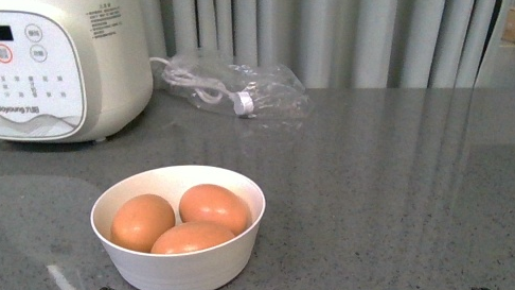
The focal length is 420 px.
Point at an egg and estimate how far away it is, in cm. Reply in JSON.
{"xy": [206, 202], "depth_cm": 30.6}
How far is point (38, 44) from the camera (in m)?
0.410
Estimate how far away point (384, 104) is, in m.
0.630
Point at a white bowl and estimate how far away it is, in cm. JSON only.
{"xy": [184, 274], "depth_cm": 25.3}
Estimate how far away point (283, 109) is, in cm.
57.7
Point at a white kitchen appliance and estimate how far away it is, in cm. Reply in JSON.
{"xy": [41, 43], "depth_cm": 40.9}
